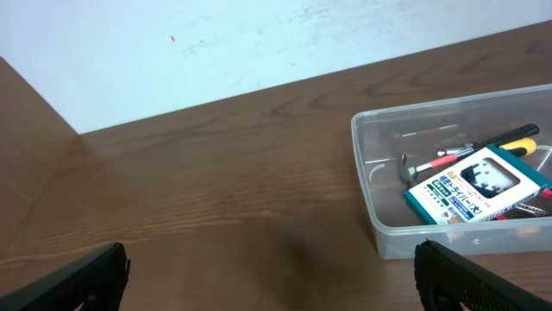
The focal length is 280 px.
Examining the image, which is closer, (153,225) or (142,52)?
(153,225)

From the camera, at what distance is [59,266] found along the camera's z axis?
18.01 inches

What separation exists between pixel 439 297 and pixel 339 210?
33.8 centimetres

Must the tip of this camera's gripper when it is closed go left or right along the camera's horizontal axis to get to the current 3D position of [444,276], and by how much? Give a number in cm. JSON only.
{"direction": "right", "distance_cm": 4.7}

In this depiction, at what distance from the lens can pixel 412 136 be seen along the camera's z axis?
41.6 centimetres

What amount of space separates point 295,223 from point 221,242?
11.5 cm

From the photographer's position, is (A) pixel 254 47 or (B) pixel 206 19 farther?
(A) pixel 254 47

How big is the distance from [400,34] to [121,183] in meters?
0.663

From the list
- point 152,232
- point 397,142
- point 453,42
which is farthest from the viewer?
point 453,42

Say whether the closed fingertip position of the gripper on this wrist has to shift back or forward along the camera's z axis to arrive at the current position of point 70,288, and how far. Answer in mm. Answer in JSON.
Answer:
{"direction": "back", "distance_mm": 25}

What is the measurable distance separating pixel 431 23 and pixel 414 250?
1.640 feet

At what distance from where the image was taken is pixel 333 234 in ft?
1.283

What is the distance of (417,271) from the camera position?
93 mm

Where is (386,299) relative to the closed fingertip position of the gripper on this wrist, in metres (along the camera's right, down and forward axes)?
(0.128, 0.133, 0.228)

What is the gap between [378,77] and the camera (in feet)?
1.990

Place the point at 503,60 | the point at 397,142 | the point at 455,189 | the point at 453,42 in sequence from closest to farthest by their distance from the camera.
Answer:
the point at 455,189 < the point at 397,142 < the point at 503,60 < the point at 453,42

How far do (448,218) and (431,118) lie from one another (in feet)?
0.450

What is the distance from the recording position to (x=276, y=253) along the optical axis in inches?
15.39

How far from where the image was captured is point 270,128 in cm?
57.3

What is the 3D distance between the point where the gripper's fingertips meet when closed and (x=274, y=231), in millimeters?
329

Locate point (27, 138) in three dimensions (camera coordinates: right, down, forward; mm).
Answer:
(-541, -37, 597)

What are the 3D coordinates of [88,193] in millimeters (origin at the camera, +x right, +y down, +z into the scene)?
(-386, 76, 566)

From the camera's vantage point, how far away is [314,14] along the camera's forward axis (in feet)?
1.832

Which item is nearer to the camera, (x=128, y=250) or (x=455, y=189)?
(x=455, y=189)

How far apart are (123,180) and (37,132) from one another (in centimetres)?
25.3

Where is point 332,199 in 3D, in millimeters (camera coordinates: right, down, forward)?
(83, 67, 428)

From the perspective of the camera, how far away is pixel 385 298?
0.324 metres
